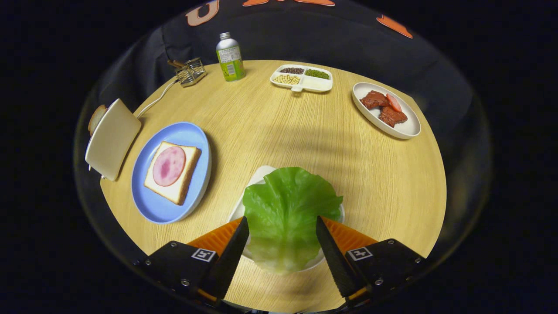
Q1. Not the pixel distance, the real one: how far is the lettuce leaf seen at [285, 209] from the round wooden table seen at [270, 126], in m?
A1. Roughly 0.17 m.

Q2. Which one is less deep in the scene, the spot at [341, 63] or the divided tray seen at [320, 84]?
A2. The divided tray seen at [320, 84] is in front.

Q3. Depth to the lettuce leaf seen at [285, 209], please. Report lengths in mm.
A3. I'd say 140 mm.

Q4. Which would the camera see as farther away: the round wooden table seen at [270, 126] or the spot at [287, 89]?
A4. I think the spot at [287, 89].

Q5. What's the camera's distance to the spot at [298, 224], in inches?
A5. The depth is 5 in.

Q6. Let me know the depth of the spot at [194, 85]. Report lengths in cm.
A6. The depth is 36 cm.

